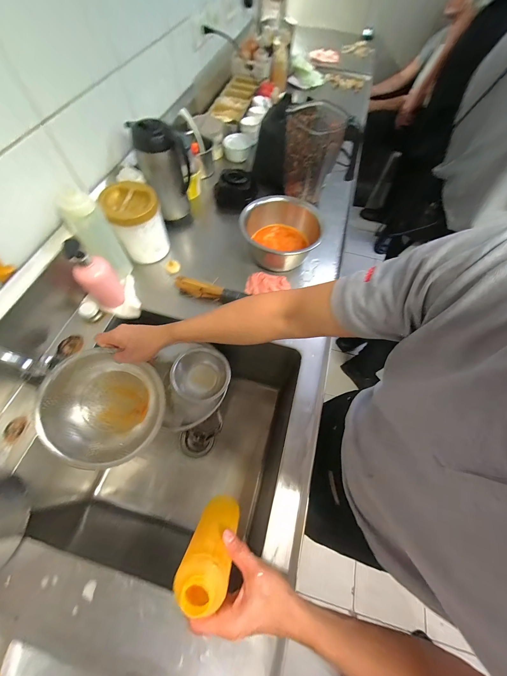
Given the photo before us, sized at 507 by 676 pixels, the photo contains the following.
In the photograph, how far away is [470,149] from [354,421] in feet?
2.392

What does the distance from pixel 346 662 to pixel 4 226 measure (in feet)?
2.774

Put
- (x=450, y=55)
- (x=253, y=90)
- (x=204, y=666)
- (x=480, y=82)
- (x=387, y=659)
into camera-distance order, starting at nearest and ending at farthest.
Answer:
(x=387, y=659) < (x=204, y=666) < (x=480, y=82) < (x=253, y=90) < (x=450, y=55)

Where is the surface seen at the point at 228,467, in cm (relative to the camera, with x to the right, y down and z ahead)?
(-8.2, 42.9, 82.3)

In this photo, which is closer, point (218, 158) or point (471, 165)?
point (471, 165)

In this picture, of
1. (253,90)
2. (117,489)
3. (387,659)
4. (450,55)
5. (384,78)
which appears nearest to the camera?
(387,659)

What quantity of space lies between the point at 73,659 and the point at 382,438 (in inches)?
22.52

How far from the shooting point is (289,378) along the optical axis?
0.901 meters

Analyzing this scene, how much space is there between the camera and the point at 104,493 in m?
0.779

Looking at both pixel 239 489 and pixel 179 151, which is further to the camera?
pixel 239 489

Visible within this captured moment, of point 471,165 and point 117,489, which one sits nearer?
point 471,165

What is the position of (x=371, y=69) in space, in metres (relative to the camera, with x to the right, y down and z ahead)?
(0.673, -1.532, 1.413)

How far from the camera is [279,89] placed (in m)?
1.166

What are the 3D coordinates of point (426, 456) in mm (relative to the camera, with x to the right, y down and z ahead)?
(175, 119, 251)

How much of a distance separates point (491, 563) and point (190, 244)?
926 millimetres

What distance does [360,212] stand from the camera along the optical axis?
215.8cm

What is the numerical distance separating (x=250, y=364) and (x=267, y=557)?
536 millimetres

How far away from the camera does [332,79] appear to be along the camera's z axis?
1.347 m

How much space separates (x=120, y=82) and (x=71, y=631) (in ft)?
3.906

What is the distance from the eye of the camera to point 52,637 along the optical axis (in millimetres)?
384

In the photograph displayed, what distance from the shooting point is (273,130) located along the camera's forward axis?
0.792 m

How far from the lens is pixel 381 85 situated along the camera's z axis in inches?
68.32

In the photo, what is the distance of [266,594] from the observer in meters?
0.310
